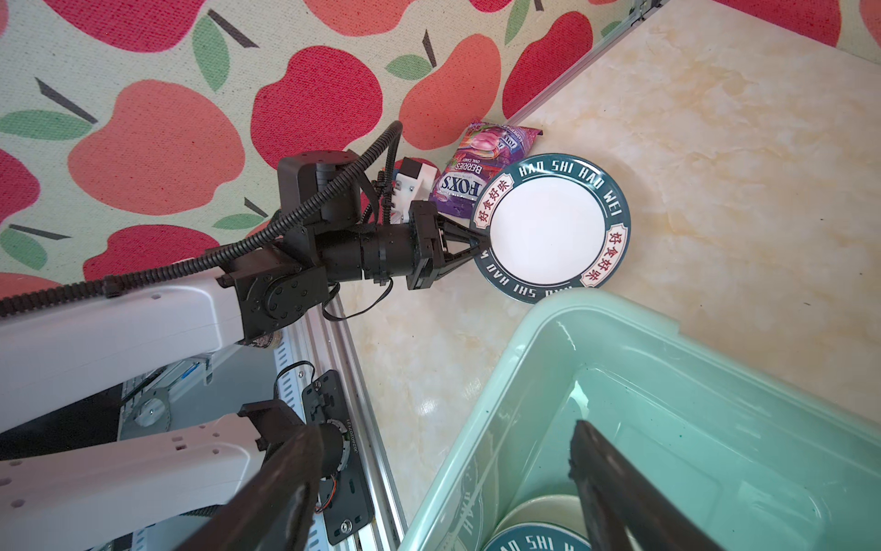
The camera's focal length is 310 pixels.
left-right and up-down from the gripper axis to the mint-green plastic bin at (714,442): 0.251 meters right / 0.177 meters down
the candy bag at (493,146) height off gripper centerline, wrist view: 0.031 meters up
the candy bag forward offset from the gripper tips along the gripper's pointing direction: 0.432 meters
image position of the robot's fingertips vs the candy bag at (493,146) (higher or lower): lower
